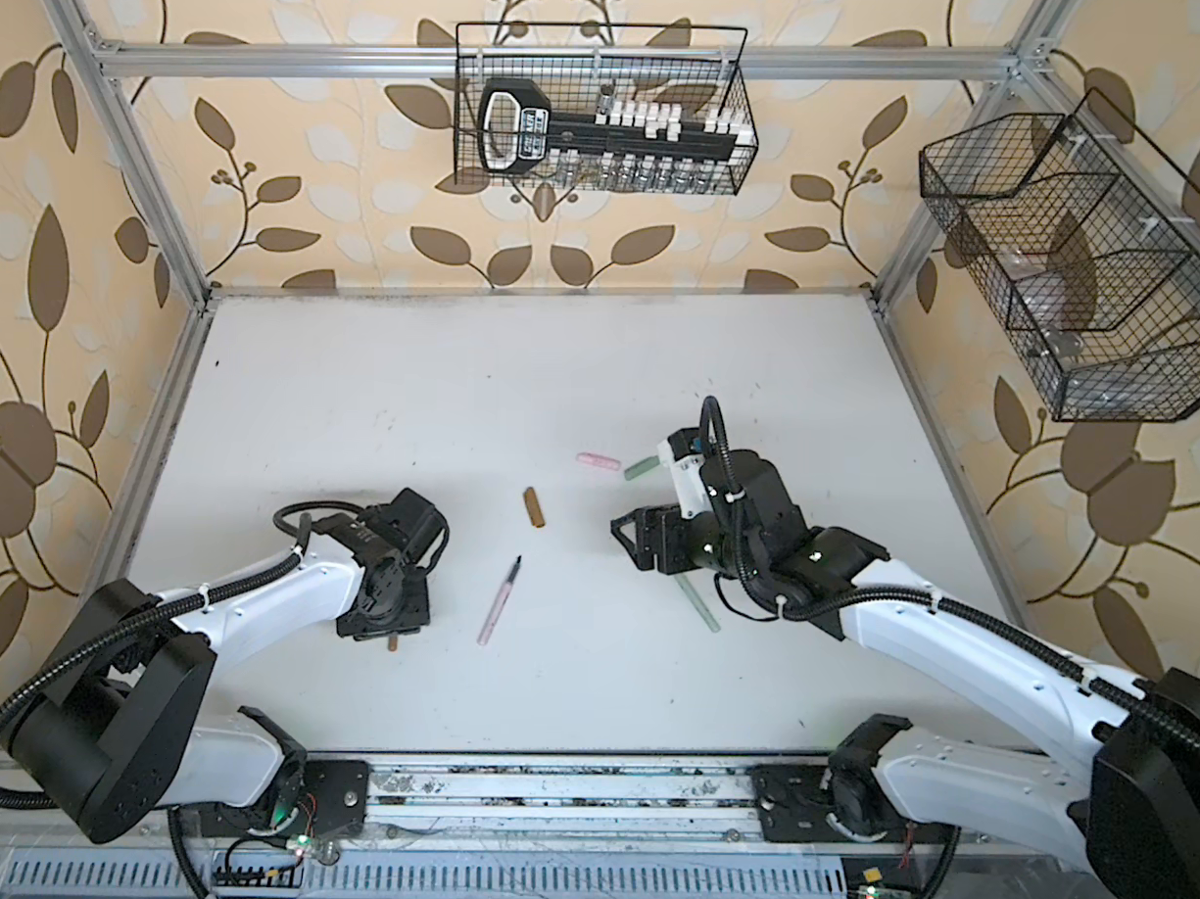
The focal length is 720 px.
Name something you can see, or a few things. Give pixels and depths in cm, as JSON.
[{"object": "brown pen cap", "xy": [536, 513], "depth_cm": 95.7}, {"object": "black socket holder tool", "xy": [616, 145], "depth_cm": 85.5}, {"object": "side wire basket black", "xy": [1040, 211], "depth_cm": 87.0}, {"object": "rear wire basket black", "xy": [544, 106], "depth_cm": 83.0}, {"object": "aluminium base rail", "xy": [439, 828], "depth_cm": 73.8}, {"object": "pink fountain pen", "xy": [499, 606], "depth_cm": 88.3}]
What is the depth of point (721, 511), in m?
0.648
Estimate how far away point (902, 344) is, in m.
1.213
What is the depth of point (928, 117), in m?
1.004
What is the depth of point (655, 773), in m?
0.779
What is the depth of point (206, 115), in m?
1.009
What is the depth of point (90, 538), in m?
0.969
